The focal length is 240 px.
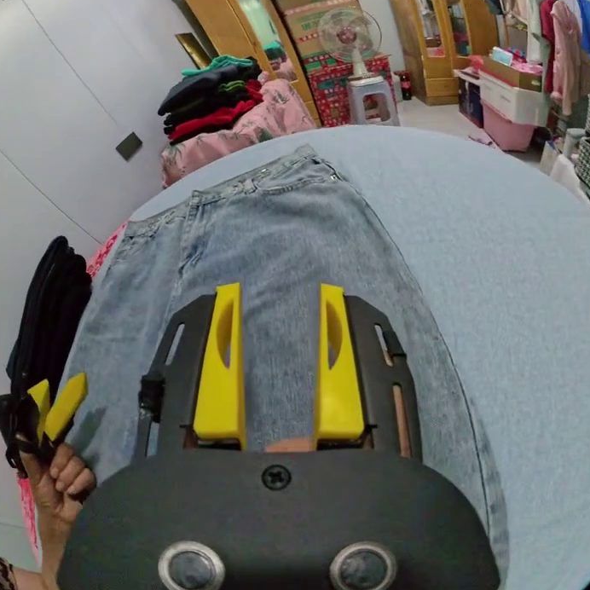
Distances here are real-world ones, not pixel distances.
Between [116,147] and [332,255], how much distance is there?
4.040ft

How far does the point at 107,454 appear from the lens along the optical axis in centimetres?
20.6

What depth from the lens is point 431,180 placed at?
0.827 feet

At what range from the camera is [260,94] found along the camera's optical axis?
1.146 metres

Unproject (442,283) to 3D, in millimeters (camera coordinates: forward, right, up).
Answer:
(191, 133, 11)

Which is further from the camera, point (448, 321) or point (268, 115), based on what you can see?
point (268, 115)

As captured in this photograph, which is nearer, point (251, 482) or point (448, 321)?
point (251, 482)

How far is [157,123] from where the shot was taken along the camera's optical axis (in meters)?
1.000

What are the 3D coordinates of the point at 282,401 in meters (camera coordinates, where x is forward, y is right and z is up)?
(0.184, -0.009, -0.087)

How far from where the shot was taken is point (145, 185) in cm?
98.2

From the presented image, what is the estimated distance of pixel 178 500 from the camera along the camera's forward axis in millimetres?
37

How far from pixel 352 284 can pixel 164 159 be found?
4.293 feet

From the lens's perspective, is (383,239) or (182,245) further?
(182,245)

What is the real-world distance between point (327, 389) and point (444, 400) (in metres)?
0.128

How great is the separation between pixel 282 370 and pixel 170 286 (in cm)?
19.4

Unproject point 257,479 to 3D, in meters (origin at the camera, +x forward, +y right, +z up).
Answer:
(0.044, -0.008, -0.042)

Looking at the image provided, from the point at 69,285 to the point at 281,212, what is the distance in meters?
0.472

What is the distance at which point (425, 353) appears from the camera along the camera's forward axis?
0.520 ft

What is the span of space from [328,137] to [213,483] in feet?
1.566

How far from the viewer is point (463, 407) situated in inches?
5.41

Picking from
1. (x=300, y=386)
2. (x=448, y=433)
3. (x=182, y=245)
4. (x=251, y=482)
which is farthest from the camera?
(x=182, y=245)

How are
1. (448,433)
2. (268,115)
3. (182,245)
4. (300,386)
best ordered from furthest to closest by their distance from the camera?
(268,115) > (182,245) > (300,386) > (448,433)

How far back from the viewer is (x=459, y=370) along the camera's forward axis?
0.503ft
